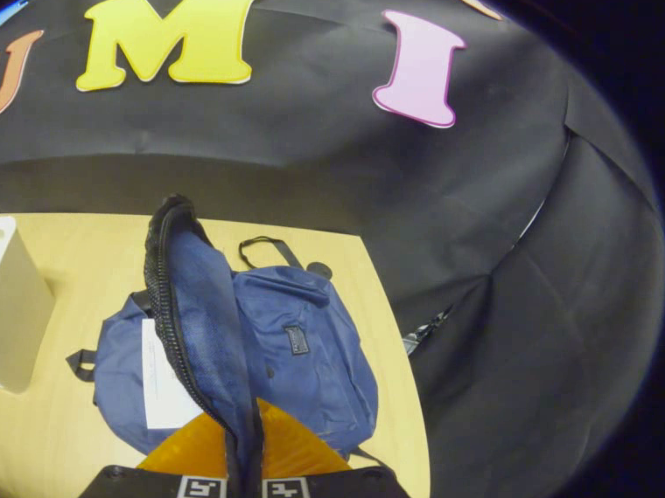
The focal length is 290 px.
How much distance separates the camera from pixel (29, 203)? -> 33.5 centimetres
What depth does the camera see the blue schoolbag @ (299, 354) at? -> 32.4 centimetres
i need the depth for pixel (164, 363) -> 23.4 centimetres
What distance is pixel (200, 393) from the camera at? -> 8.9 centimetres
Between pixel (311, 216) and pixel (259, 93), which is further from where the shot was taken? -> Pixel (311, 216)
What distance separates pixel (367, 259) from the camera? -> 58.7 centimetres
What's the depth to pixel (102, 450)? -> 14.7 centimetres
